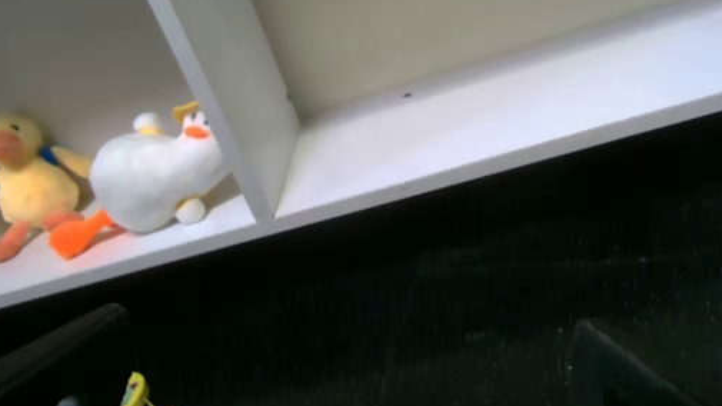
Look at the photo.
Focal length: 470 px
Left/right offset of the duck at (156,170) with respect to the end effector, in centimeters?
Estimate: 15.3 centimeters to the left.

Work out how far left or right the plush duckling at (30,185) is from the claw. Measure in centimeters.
I'd say 30.9 centimeters to the left.

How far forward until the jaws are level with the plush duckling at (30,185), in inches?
9.9 inches or so.

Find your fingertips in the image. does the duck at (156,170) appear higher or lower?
In the image, the duck at (156,170) appears higher than the fingertips.

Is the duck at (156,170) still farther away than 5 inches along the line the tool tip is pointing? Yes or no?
yes

